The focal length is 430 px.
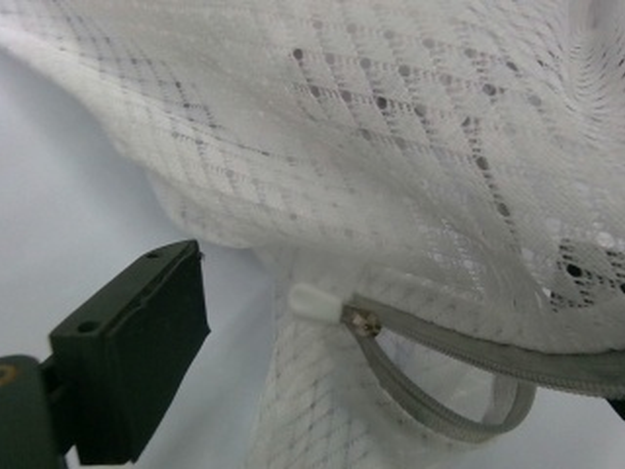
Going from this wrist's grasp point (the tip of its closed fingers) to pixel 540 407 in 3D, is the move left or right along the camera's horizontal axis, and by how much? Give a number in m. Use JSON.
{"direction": "right", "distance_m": 0.071}

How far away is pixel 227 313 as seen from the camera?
150 millimetres

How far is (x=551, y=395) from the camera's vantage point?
159 mm

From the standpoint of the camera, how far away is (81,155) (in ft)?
0.529

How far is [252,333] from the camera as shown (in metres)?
0.149

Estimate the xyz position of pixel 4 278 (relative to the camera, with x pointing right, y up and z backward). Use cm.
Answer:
(-10.1, -1.4, -14.4)

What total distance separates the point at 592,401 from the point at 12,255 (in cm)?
22.0

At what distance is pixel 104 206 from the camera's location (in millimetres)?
156

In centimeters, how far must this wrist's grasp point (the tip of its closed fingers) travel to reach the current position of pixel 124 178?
10.2

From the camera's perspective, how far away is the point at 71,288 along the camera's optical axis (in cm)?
14.6

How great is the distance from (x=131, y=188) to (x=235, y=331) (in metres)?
0.065

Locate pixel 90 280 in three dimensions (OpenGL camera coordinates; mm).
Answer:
(-75, -16, -147)

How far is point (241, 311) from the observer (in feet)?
0.491

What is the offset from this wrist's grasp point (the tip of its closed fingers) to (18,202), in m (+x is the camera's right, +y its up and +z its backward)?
(-0.118, 0.019, -0.040)

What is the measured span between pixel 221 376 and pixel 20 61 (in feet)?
0.473

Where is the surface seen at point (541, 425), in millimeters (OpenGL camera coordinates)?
(87, -72, -154)

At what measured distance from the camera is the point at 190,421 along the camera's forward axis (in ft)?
0.453

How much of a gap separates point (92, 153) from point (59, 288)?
2.02 inches

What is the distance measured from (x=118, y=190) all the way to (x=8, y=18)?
0.250 feet

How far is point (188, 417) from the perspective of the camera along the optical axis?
0.138 metres

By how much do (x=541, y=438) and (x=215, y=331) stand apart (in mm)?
127
